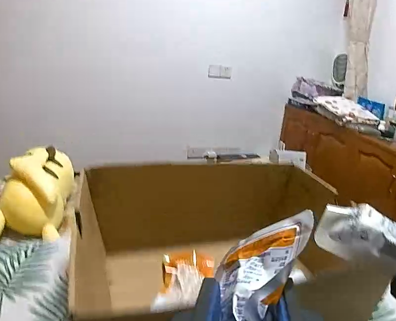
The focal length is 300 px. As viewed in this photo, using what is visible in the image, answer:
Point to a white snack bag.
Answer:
[371,236]

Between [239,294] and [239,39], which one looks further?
[239,39]

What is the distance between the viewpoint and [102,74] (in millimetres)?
1846

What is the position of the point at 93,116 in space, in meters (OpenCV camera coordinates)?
(-0.702, -0.308, 1.925)

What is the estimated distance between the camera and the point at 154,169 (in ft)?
1.272

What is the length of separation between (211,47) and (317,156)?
1058mm

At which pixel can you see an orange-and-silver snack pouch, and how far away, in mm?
(261, 272), 114 mm

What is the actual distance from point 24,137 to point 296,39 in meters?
2.085

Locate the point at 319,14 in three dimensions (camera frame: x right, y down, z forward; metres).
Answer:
(0.920, -1.244, 2.132)

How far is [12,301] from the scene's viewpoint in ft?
0.948

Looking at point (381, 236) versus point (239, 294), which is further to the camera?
point (381, 236)

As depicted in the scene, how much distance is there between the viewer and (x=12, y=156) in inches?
70.93

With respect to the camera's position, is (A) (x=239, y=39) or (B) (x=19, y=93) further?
(A) (x=239, y=39)

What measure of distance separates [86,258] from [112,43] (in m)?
1.820

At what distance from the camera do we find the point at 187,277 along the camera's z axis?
0.344 metres

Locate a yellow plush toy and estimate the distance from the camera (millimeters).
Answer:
(36, 191), 807 millimeters

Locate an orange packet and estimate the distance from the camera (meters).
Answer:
(182, 268), 0.359 meters

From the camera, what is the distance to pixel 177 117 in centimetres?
212.8

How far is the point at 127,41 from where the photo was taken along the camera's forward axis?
71.74 inches

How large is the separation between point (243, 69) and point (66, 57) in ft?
4.033

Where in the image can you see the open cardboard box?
[90, 277]

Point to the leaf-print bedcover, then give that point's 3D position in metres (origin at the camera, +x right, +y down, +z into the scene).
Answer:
[2, 317], at (-0.238, 0.164, 0.262)

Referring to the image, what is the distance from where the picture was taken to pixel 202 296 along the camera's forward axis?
0.332 ft
